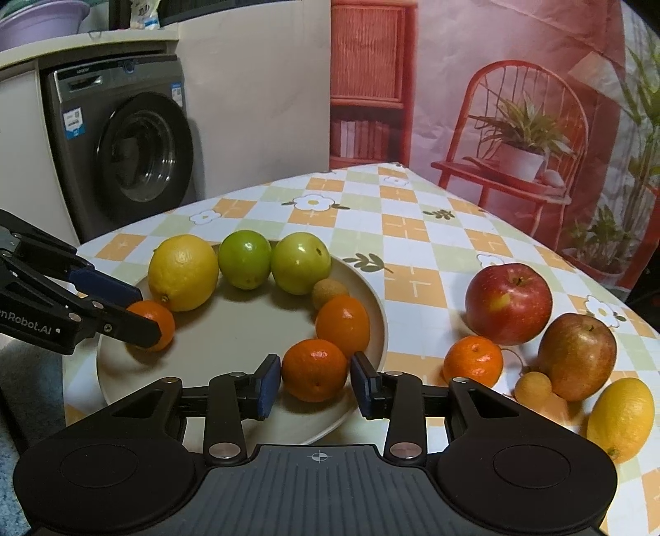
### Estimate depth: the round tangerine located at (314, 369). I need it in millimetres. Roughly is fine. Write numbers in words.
One hundred fifty-four millimetres.

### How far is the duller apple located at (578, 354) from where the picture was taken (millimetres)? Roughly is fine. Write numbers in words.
One hundred forty-one millimetres.

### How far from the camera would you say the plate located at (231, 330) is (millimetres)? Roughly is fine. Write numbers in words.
Two hundred sixteen millimetres.

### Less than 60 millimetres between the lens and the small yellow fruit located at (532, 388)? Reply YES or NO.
NO.

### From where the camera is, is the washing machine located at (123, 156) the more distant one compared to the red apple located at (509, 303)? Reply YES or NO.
YES.

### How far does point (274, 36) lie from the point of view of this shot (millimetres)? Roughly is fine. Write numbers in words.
Eight hundred four millimetres.

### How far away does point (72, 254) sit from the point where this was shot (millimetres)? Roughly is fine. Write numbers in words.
One hundred sixty-three millimetres.

